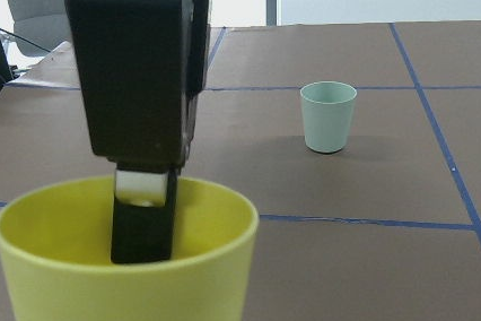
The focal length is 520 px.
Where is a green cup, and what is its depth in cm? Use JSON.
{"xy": [328, 101], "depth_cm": 77.3}
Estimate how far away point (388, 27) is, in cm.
123.3
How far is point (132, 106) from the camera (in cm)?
12.2
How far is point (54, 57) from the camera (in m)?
1.225
